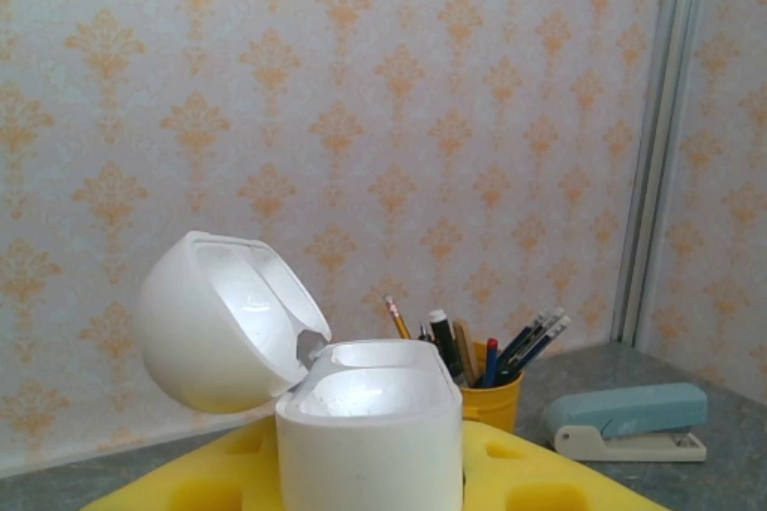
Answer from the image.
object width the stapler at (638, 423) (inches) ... 2.6
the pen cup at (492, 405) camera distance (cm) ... 42.9
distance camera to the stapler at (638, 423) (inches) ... 21.3
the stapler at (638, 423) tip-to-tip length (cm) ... 15.0
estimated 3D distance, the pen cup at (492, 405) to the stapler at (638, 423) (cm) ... 20.2
